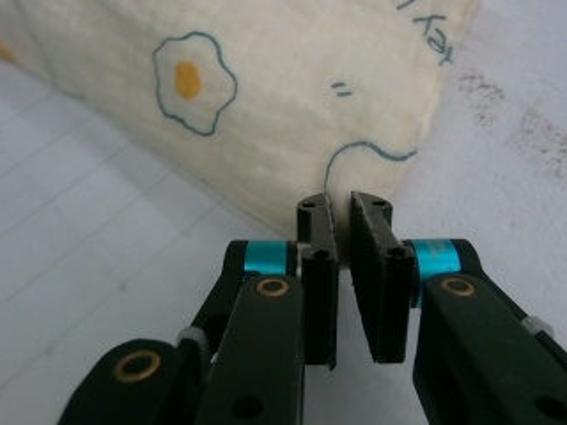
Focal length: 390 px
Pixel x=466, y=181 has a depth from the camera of 128mm.
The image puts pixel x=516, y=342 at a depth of 53mm.
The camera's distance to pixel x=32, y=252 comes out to 120mm.
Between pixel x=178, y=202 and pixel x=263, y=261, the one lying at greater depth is pixel x=178, y=202.
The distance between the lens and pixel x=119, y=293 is 114mm.
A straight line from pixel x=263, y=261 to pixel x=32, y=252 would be 82mm long.
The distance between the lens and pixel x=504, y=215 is 123mm.
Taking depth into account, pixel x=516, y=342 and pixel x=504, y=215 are 82mm apart.
